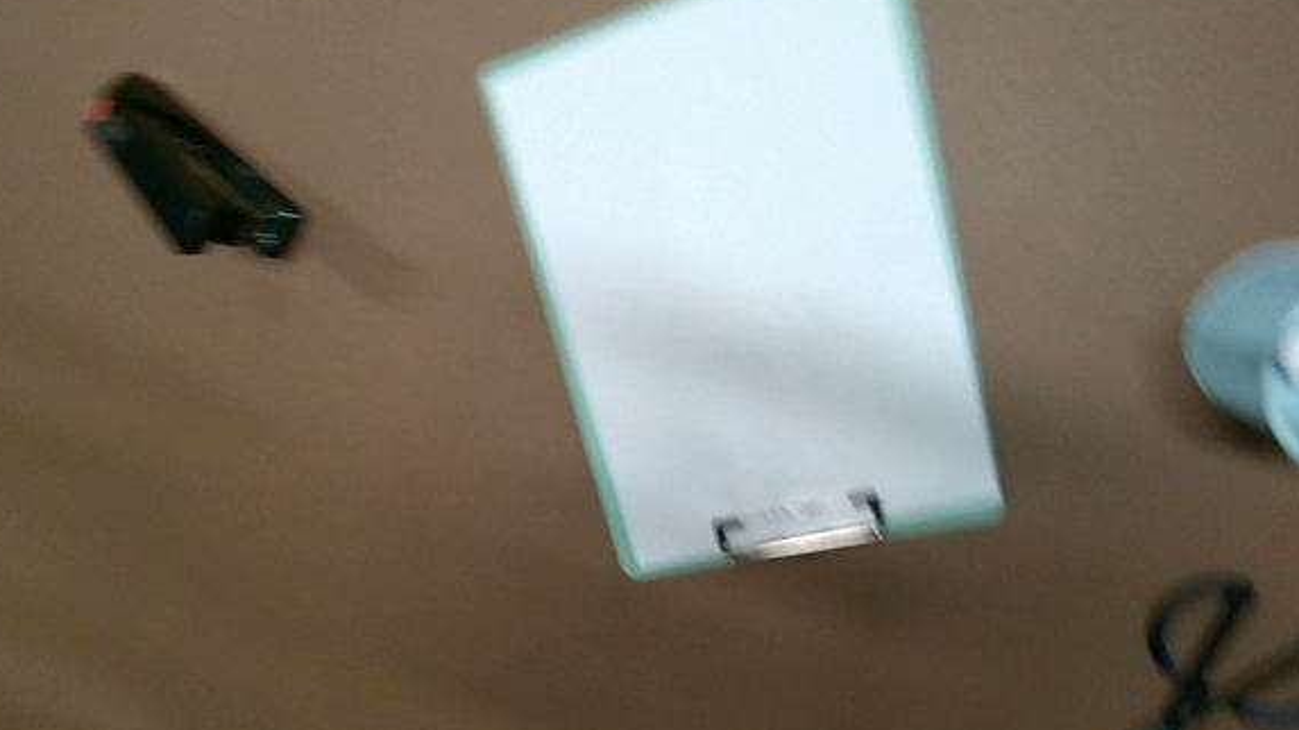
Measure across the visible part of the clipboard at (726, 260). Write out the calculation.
True span ≈ 22.5 cm
Edges: (542, 294), (950, 219)
Apparent span = √((950 − 542)² + (294 − 219)²) = 415 px
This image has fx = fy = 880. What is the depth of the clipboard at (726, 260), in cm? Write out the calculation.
Distance from the camera = focal length × true span / apparent span = 880 × 22.5 / 415 = 47.7 cm
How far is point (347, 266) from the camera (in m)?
0.550
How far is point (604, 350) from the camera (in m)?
0.518
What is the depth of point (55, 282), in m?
0.613
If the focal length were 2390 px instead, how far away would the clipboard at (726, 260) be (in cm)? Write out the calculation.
Distance from the camera = focal length × true span / apparent span = 2390 × 22.5 / 415 = 129.6 cm
